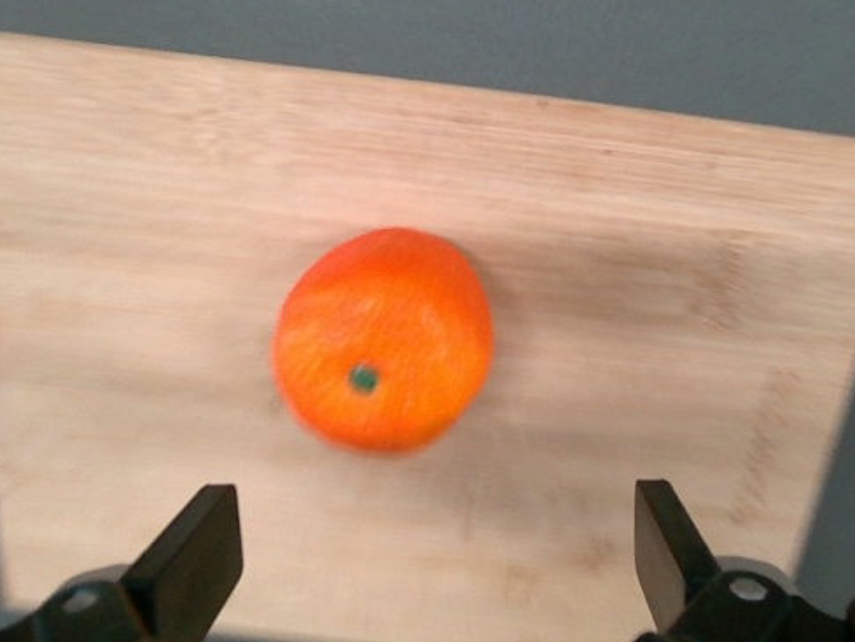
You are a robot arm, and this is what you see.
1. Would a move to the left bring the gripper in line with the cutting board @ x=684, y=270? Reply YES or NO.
NO
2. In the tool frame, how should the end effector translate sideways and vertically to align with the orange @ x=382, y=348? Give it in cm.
To center the orange @ x=382, y=348 on the tool axis, the gripper moves 1.8 centimetres left and 3.8 centimetres up.
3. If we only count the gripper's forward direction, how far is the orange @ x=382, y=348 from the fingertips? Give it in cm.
Measured along the approach axis, the fingertips are short of the orange @ x=382, y=348 by 2.7 centimetres.
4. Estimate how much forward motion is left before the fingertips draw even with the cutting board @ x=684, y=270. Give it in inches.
The axial distance from the jaws to the cutting board @ x=684, y=270 is 3.1 inches.
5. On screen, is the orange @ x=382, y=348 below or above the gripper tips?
In the photo, the orange @ x=382, y=348 is above the gripper tips.
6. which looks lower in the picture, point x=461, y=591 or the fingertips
In the picture, point x=461, y=591 appears lower than the fingertips.
